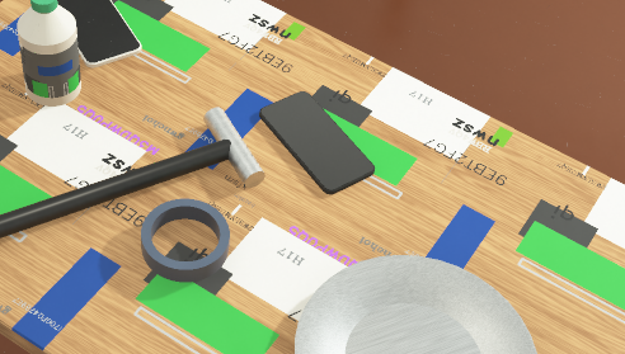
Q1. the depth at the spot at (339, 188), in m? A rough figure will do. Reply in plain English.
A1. Somewhere near 1.3 m.

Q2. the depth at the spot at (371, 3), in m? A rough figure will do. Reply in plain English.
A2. Somewhere near 2.5 m.

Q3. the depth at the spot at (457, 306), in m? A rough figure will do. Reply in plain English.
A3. Somewhere near 1.2 m.

